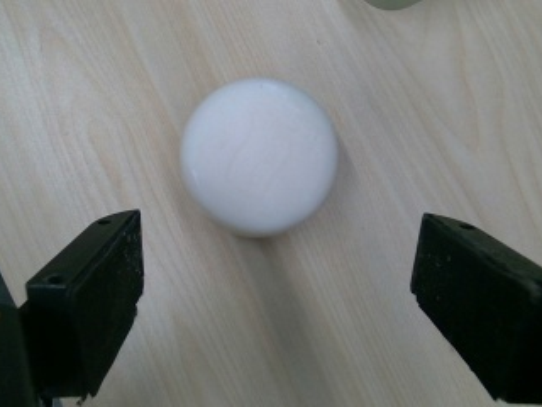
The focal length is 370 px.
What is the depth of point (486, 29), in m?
0.186
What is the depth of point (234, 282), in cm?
18.2
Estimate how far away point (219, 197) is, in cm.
14.6
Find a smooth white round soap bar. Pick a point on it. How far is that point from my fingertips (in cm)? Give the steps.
Where the fingertips would meet: pixel (270, 224), depth ≈ 11.2 cm
Smooth white round soap bar: pixel (258, 155), depth ≈ 14.7 cm
Ahead = object depth − fingertip depth = 14.7 − 11.2 = 3.5 cm
Right of the fingertips ≈ -0.2 cm
Down from the fingertips ≈ -2.6 cm
Total distance = √(ahead² + right² + down²) = √(3.5² + (-0.2)² + (-2.6)²) = 4.4 cm
